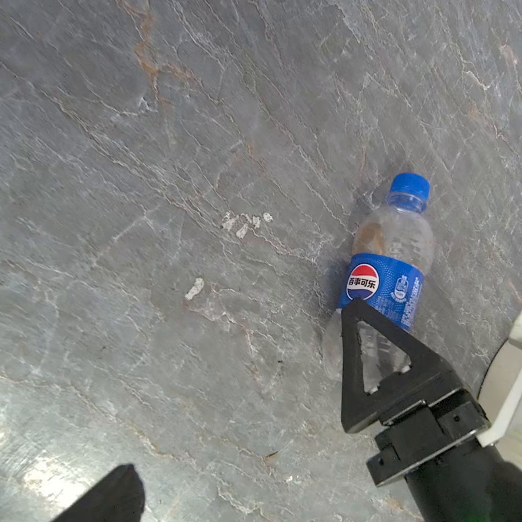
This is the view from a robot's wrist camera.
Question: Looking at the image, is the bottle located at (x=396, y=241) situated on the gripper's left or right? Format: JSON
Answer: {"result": "right"}

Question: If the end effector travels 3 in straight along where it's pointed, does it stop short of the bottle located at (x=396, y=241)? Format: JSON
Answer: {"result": true}

